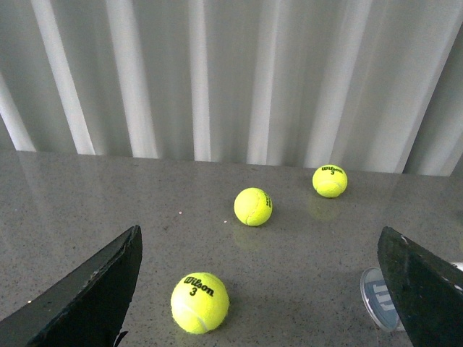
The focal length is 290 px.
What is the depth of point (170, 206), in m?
0.556
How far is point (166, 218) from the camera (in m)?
0.524
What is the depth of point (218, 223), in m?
0.521
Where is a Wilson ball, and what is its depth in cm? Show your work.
Location: (200, 302)
Endpoints: (170, 303), (229, 303)
Apparent size = 229 - 170 = 59 px
True size ≈ 6.9 cm
Distance = focal length · true size / apparent size = 290 · 6.9 / 59 = 33.9 cm
